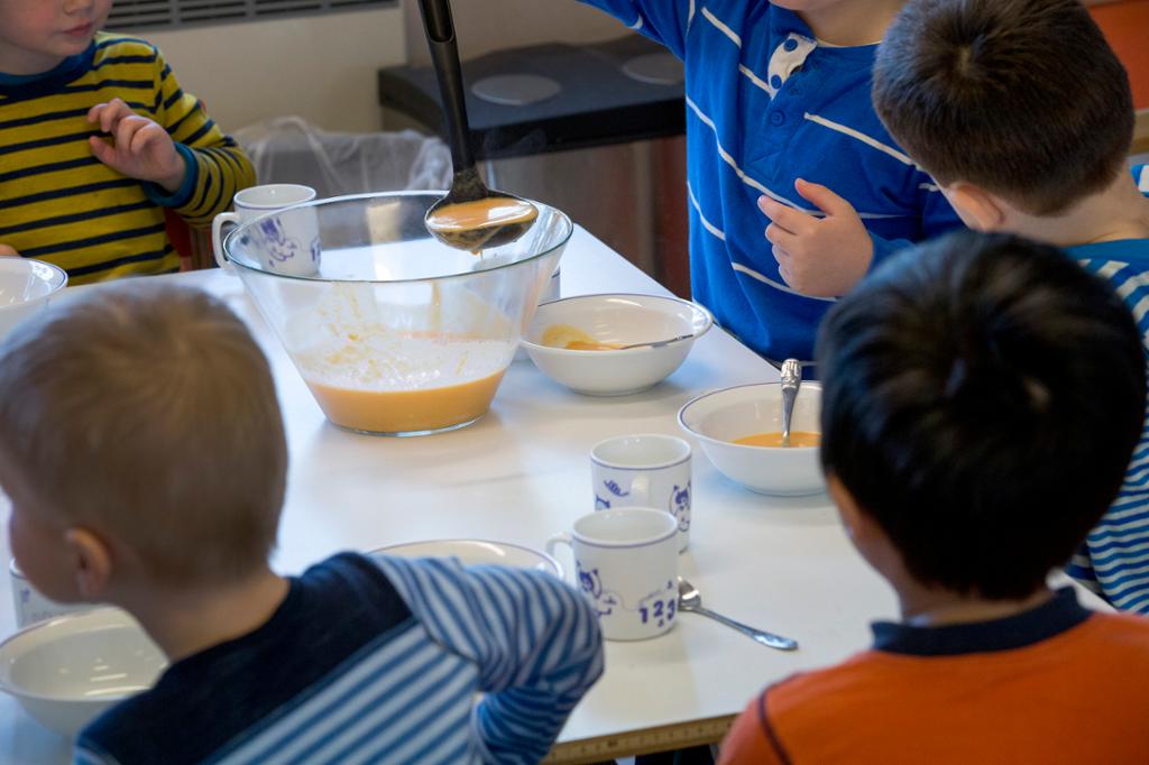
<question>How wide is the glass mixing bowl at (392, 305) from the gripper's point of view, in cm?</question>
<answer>I'd say 25.1 cm.</answer>
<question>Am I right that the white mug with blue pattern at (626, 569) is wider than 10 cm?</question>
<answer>No</answer>
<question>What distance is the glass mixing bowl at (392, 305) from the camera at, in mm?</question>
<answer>Approximately 1723 mm.</answer>
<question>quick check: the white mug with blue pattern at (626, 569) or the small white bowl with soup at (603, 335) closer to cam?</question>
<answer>The nearer one is the white mug with blue pattern.</answer>
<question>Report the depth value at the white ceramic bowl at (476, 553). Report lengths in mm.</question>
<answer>I'd estimate 1527 mm.</answer>
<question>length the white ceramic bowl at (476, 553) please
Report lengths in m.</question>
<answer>0.134 m or so.</answer>
